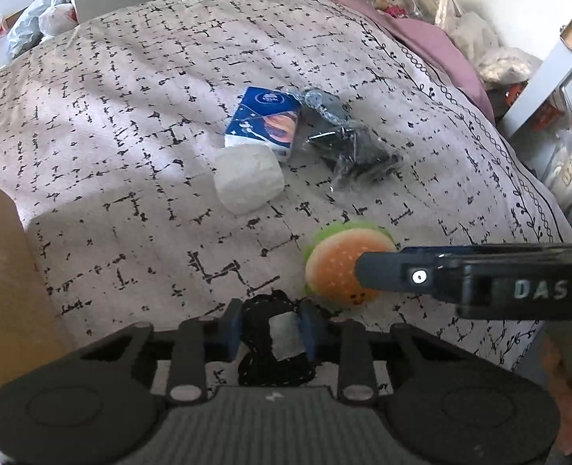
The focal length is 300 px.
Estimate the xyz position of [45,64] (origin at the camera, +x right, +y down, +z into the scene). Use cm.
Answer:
(-32.9, -23.7, 25.6)

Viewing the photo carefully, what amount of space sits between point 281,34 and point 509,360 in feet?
1.497

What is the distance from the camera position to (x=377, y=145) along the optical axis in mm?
215

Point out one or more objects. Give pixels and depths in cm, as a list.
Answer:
- pink patterned bed (138, 130): 22.4 cm
- white tag (277, 342): 13.3 cm

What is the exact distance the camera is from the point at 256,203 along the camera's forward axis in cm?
19.5

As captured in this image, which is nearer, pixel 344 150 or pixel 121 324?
pixel 121 324

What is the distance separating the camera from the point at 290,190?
0.216 meters

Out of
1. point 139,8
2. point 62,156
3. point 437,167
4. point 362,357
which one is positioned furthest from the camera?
point 139,8

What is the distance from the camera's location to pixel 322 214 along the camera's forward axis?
209mm

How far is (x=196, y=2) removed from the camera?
33.7 cm

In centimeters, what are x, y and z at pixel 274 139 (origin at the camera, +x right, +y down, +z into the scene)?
(-0.8, -7.1, 21.6)

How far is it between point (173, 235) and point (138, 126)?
0.118 metres

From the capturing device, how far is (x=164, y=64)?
274 mm

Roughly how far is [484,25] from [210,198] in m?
0.730

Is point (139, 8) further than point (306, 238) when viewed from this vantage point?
Yes

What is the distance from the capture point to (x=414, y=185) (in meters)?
0.254

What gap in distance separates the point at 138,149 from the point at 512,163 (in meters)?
0.426

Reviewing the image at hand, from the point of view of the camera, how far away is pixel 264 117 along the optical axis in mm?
224
